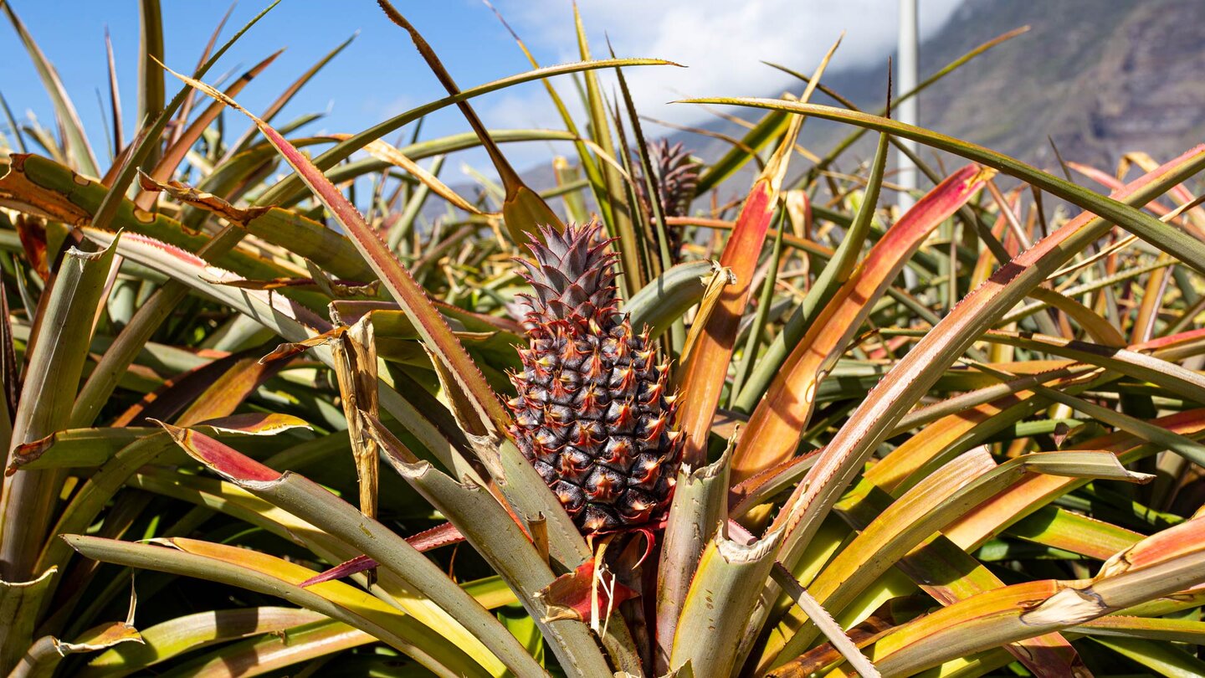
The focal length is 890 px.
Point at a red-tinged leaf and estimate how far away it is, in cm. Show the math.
Position in the image: (388, 276)
Endpoints: (164, 66), (507, 425)
Span in pixels = sqrt((507 - 164)**2 + (425 - 66)**2) = 497 px
True span ~ 32.4 cm
Depth = focal length * true span / span in pixels = 890 * 32.4 / 497 = 58.0 cm
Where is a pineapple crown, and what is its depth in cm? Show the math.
Position in the image: (570, 279)
Endpoints: (563, 323), (578, 226)
Span in pixels = sqrt((578 - 563)**2 + (323 - 226)**2) = 98 px
True span ~ 6.4 cm
Depth = focal length * true span / span in pixels = 890 * 6.4 / 98 = 58.1 cm
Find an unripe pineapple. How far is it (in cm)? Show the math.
Position in the image: (592, 390)
Endpoints: (553, 231), (621, 527)
Span in pixels = sqrt((621 - 553)**2 + (527 - 231)**2) = 304 px
True span ~ 19.1 cm
Depth = focal length * true span / span in pixels = 890 * 19.1 / 304 = 55.9 cm
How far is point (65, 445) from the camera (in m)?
0.62
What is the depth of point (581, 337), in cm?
56.5
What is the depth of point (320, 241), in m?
0.72
